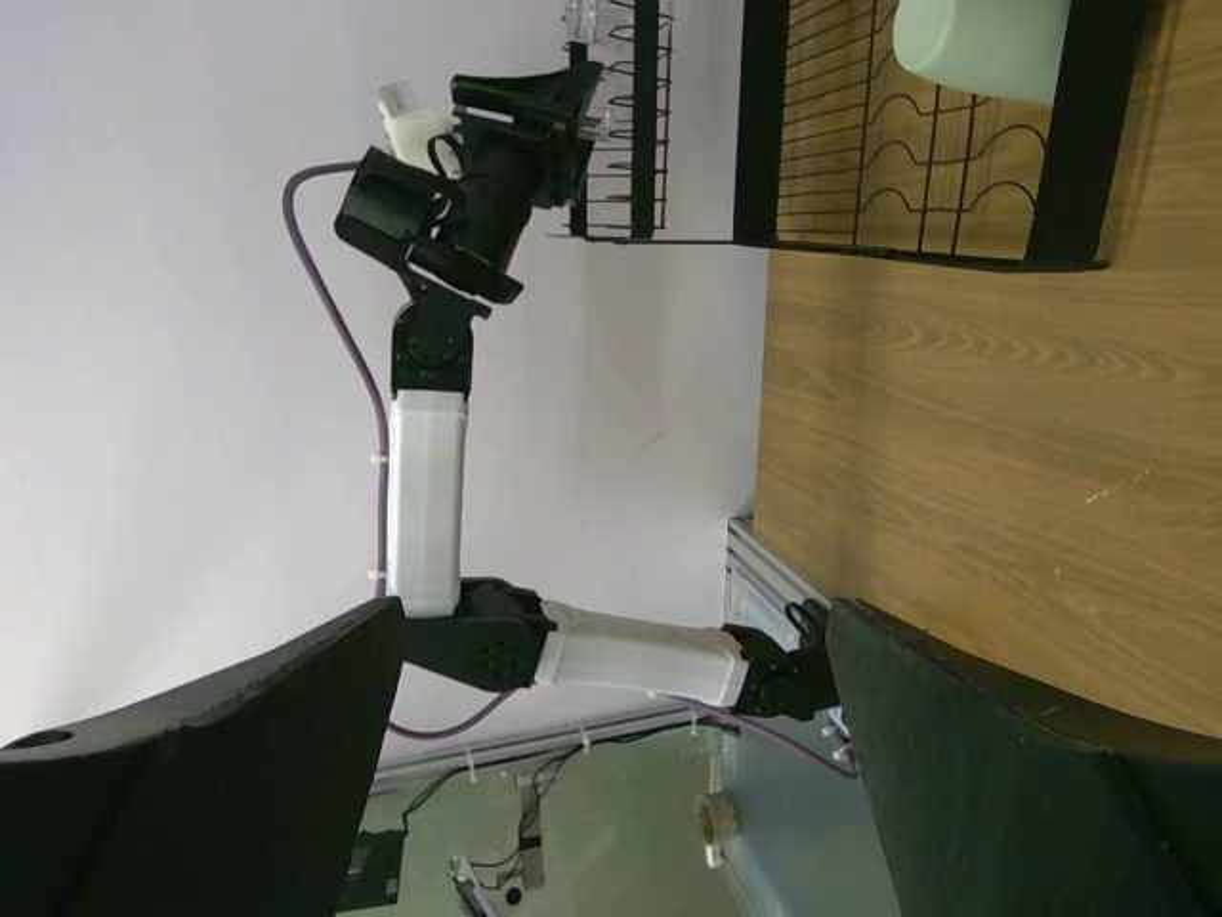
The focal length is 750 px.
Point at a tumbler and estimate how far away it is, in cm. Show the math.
Position in the image: (986, 50)
Opposite edges: (894, 29), (1060, 54)
Size in pixels = sqrt((1060 - 894)^2 + (54 - 29)^2) = 168 px
Physical size ≈ 8.9 cm
Depth = focal length * physical size / size in pixels = 750 * 8.9 / 168 = 39.7 cm
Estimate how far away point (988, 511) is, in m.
0.570
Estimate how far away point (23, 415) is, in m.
0.744
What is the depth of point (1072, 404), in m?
0.487
